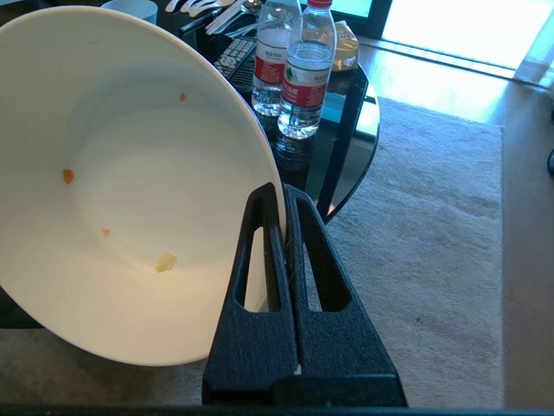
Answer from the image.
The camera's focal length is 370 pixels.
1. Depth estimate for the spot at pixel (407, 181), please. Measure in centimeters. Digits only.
122.0
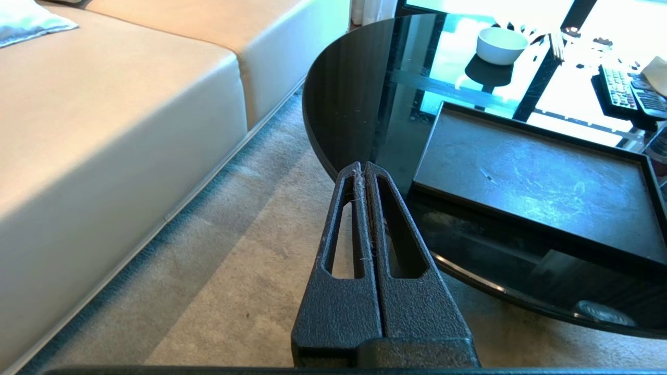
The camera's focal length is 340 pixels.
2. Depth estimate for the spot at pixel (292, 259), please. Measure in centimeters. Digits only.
93.9
